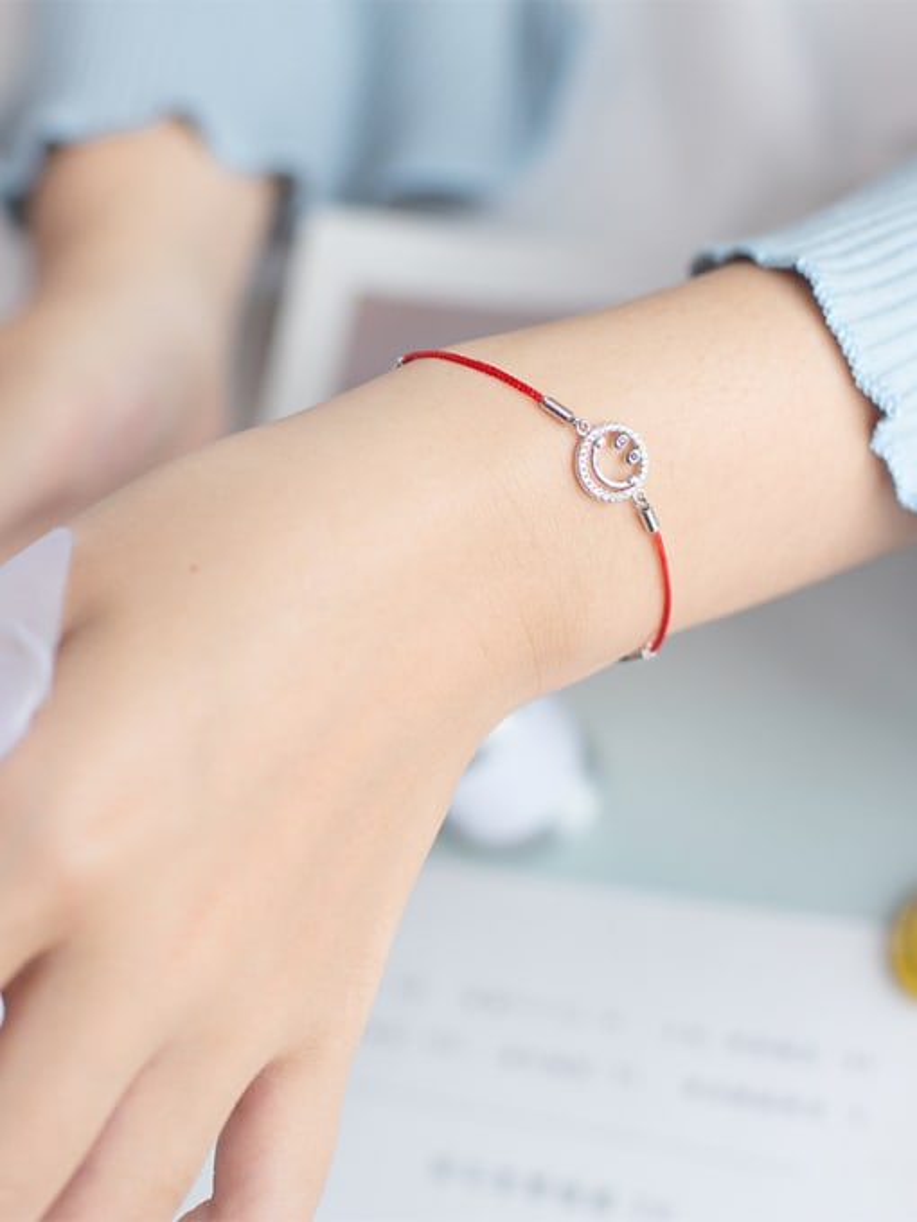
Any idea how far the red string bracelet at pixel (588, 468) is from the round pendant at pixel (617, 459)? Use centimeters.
0.5 cm
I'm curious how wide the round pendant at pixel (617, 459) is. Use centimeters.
1.1 cm
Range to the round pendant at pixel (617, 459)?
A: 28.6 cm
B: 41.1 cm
A: 28.6 cm
